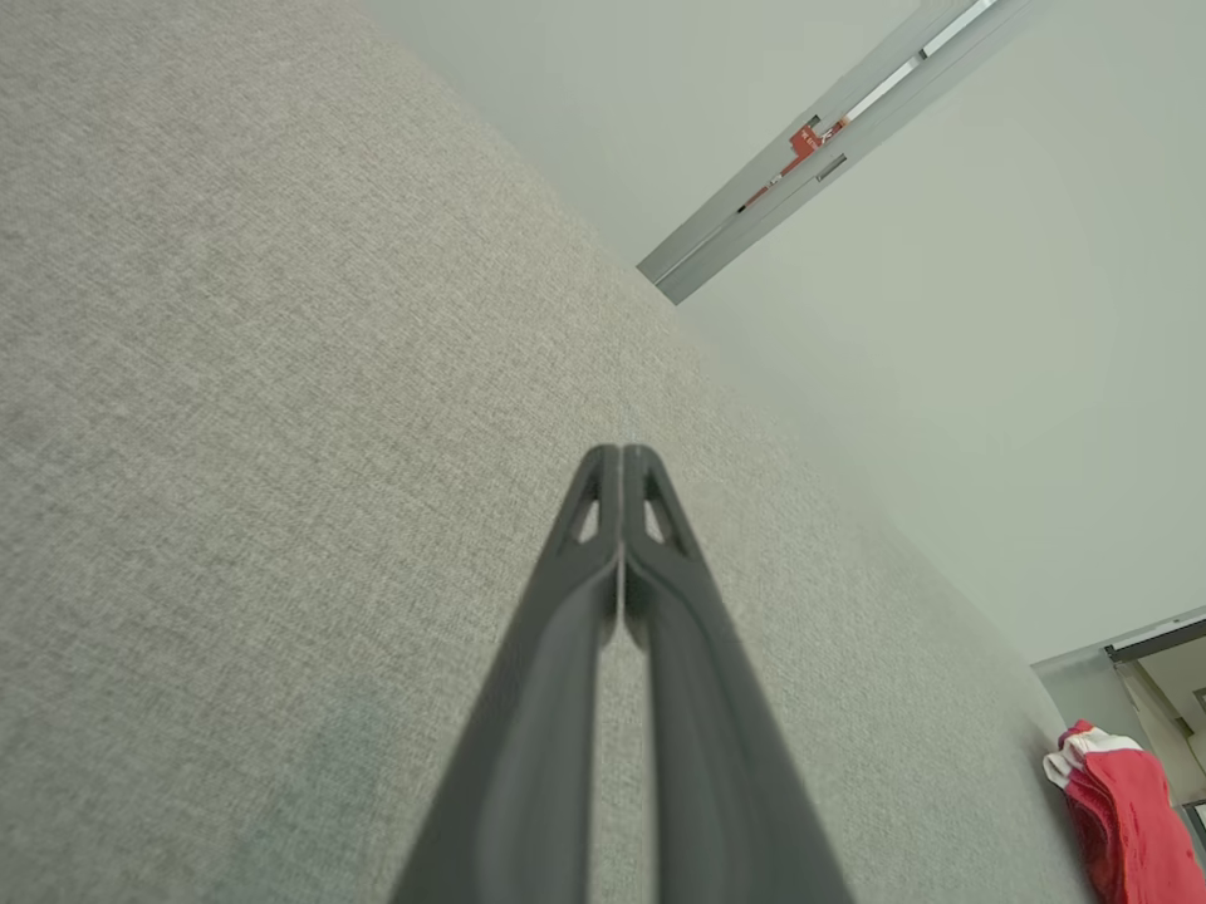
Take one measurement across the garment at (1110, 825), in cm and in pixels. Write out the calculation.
Physical span ≈ 6.9 cm
Edge pixels: (1078, 839), (1170, 801)
Span in pixels = sqrt((1170 - 1078)^2 + (839 - 801)^2) = 100 px
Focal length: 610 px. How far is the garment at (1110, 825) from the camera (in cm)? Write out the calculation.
Depth = focal length * physical span / span in pixels = 610 * 6.9 / 100 = 42.1 cm
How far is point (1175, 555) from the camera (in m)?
0.88
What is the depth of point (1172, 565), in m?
0.90
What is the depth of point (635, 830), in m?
0.18
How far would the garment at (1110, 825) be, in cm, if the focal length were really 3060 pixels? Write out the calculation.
Depth = focal length * physical span / span in pixels = 3060 * 6.9 / 100 = 211.1 cm
